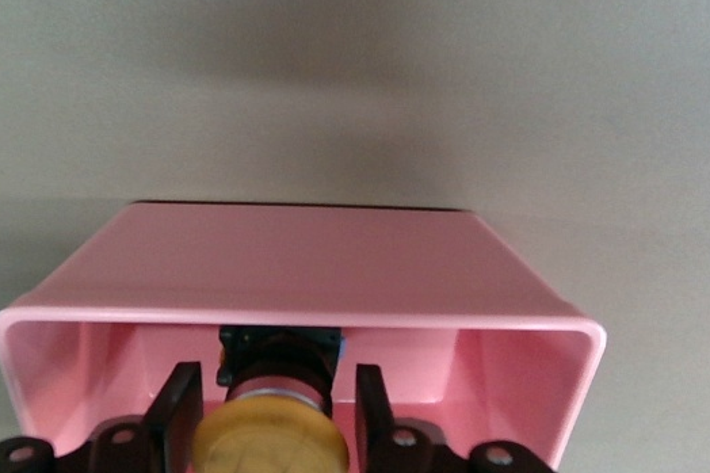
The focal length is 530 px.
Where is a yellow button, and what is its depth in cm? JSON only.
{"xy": [268, 457], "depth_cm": 12.2}
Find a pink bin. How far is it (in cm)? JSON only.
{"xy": [485, 357], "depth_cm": 18.4}
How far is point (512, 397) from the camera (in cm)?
16.4
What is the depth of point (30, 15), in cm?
15.5
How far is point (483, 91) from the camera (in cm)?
17.0
